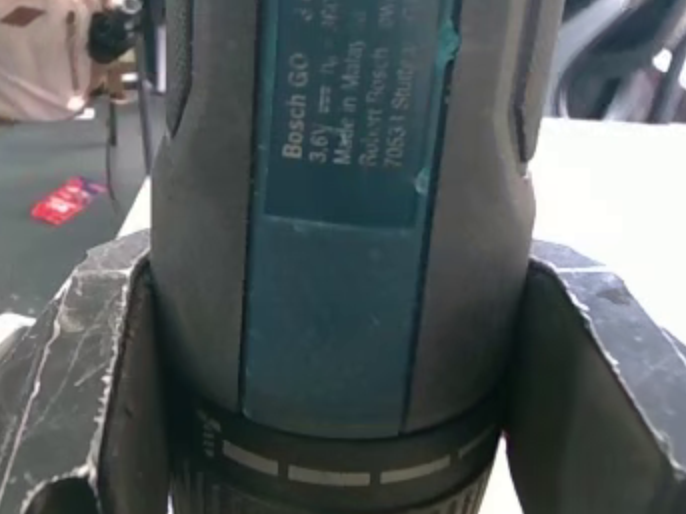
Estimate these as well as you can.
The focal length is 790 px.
the point at (x=287, y=371) depth	0.071 meters
straight-line distance the point at (x=287, y=371) to the point at (x=503, y=279)	0.021 meters
extra camera distance the point at (x=663, y=265) compared to the point at (x=503, y=279)	0.424 meters
the point at (x=451, y=359) depth from viewpoint	0.074 meters
estimated depth of the point at (x=231, y=151)	0.063 meters
sensor-to-point at (x=313, y=397) distance	0.072 meters
distance between the point at (x=71, y=393) and the point at (x=231, y=151)	0.023 meters
the point at (x=71, y=393) distance from lens	0.061 meters
